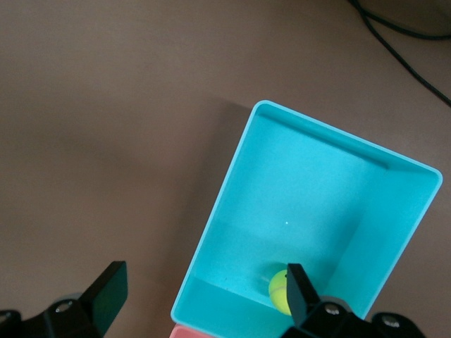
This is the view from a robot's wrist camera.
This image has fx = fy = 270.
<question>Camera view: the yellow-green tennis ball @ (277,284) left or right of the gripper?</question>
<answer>Right.</answer>
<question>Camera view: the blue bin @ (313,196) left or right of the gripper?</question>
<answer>Right.</answer>
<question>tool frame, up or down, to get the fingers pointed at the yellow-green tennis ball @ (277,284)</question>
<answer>Down.</answer>
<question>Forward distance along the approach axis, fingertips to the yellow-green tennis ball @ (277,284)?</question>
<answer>235 mm.</answer>
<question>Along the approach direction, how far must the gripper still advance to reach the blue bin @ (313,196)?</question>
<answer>267 mm.</answer>
